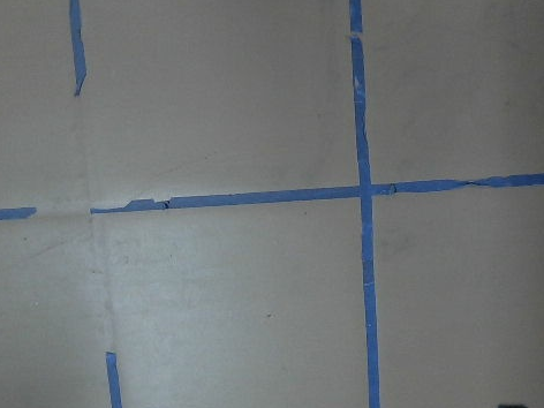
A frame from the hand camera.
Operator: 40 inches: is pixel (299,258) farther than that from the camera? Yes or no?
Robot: No.
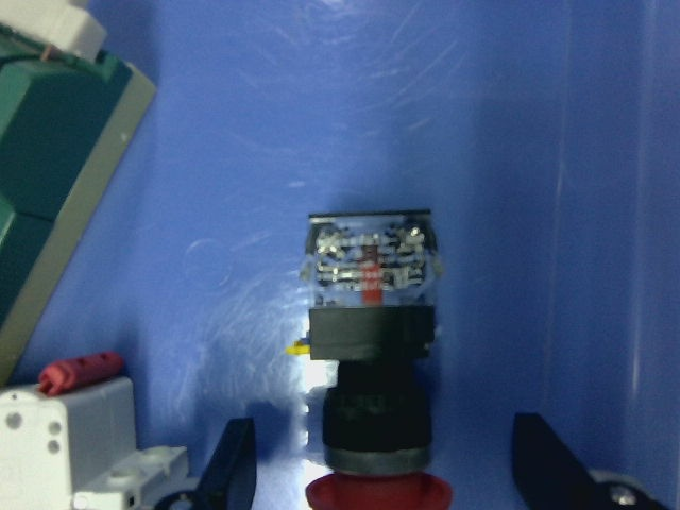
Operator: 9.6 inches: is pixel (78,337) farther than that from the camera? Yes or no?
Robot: No.
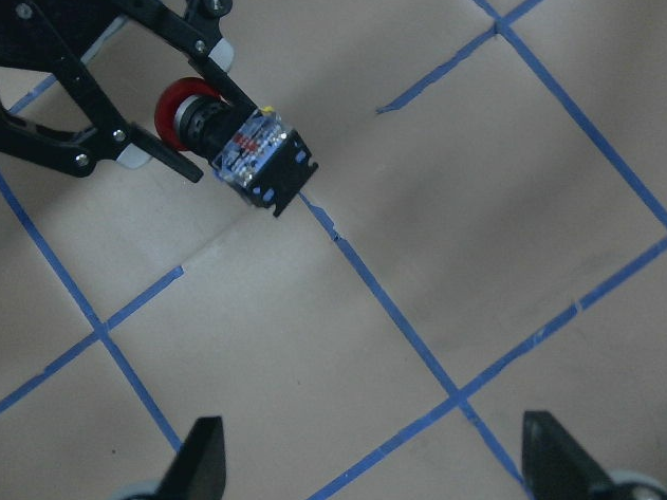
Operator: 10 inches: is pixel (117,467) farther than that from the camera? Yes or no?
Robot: Yes.
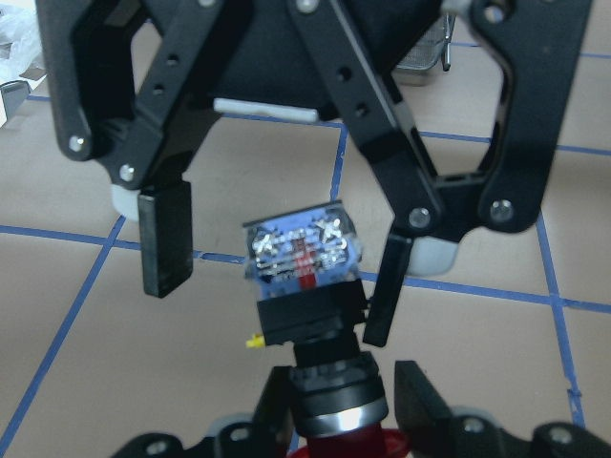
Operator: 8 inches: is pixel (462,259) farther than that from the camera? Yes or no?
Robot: Yes.
